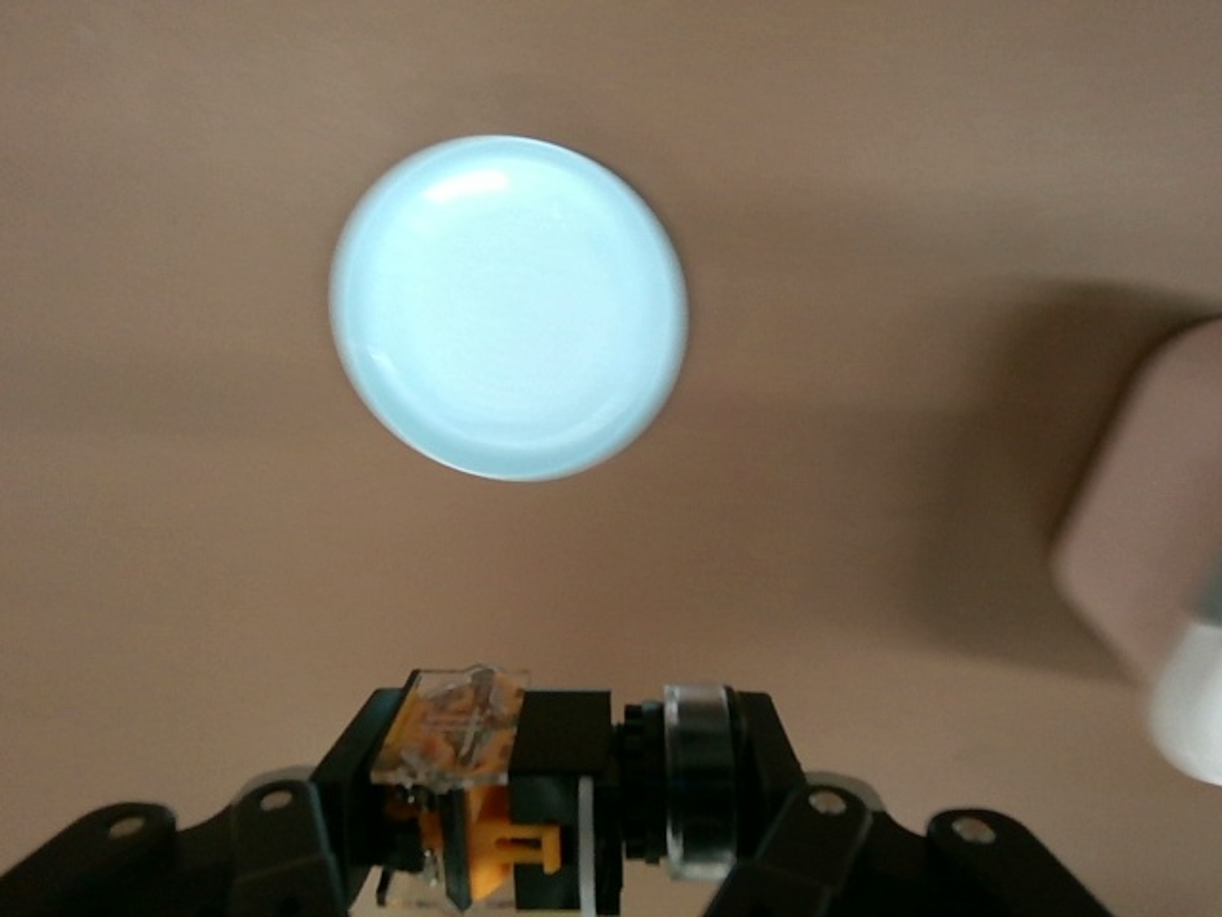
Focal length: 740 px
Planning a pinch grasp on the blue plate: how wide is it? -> ~19.3 cm
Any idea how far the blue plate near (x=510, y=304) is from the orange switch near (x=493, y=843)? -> ~33.0 cm
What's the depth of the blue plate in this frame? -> ~41.1 cm
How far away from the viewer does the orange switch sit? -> ~12.0 cm
